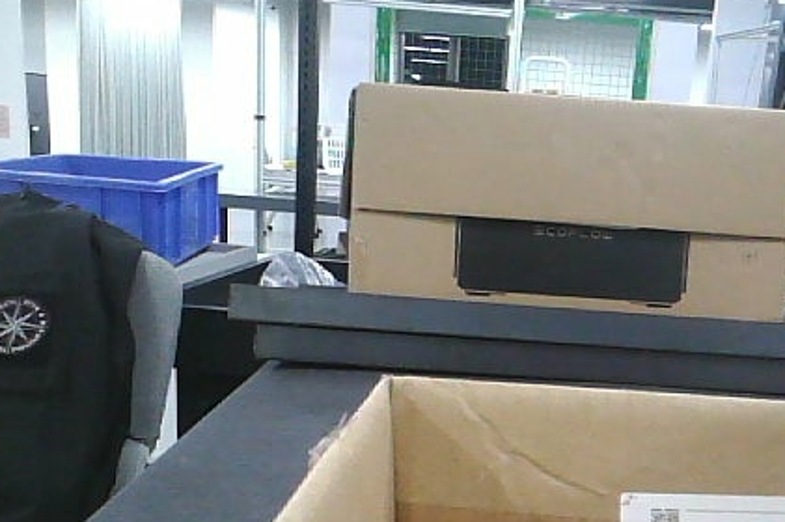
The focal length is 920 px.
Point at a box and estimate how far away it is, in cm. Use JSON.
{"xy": [500, 196], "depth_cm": 95.8}
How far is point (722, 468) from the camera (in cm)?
38.5
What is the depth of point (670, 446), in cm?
38.5
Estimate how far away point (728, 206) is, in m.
0.965
